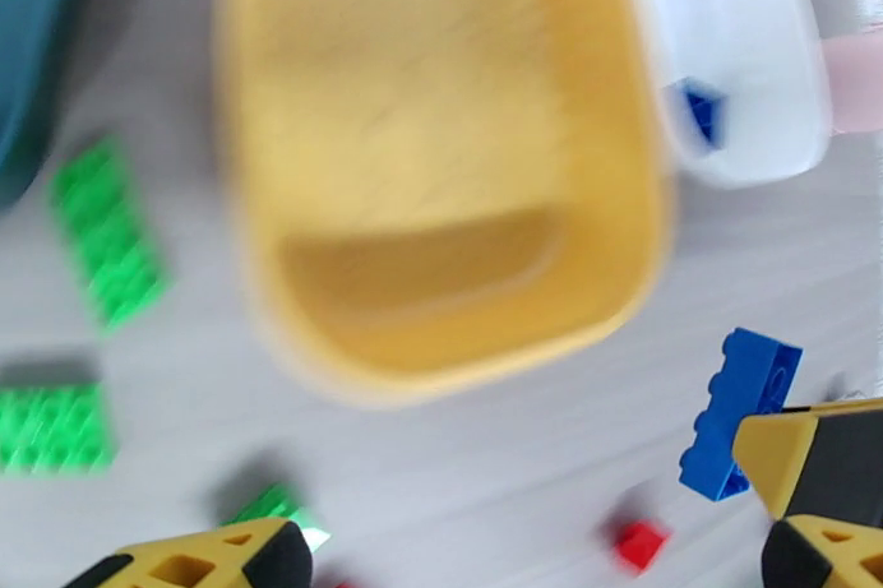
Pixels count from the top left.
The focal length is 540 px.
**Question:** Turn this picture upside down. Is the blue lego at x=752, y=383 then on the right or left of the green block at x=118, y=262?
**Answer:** Left.

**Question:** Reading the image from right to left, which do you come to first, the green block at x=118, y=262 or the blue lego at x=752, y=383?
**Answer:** The blue lego.

